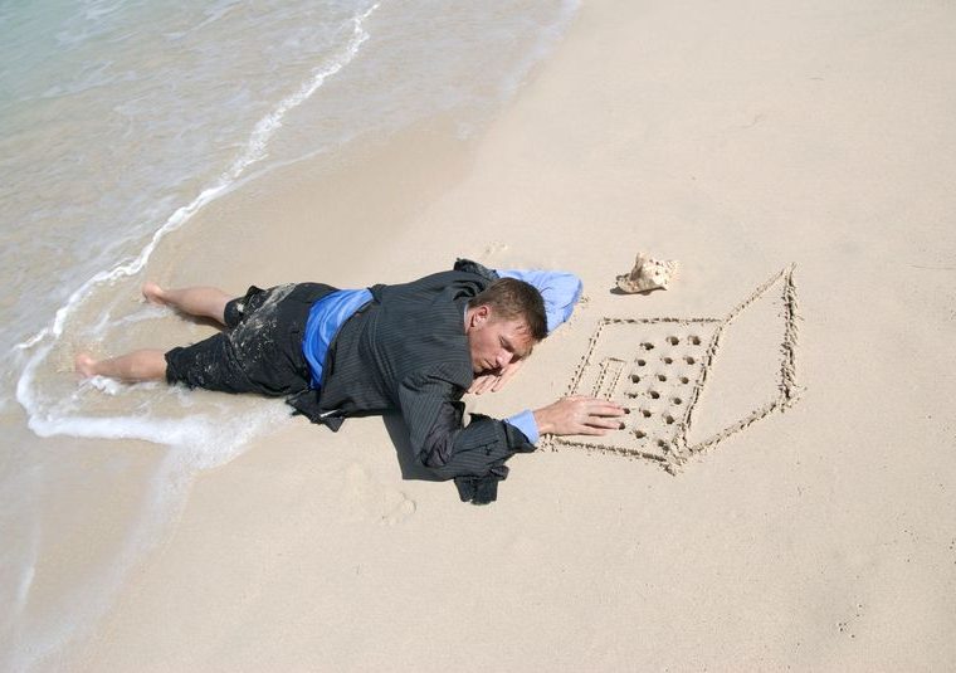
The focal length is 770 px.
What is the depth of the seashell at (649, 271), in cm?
372.1
